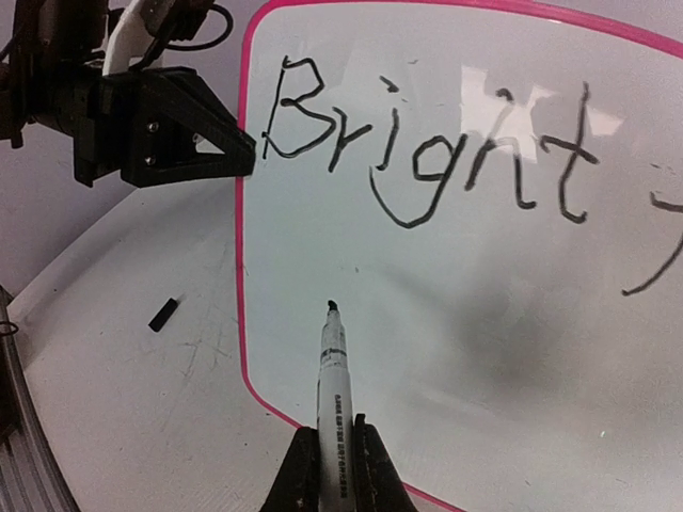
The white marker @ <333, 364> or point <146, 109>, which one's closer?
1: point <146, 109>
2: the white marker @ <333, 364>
2

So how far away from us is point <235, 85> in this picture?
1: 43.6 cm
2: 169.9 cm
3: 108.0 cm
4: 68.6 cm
4

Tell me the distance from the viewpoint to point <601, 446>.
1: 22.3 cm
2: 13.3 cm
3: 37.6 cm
2

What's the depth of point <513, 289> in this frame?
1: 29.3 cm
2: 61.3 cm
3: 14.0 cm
3

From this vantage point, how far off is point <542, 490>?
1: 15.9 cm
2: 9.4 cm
1

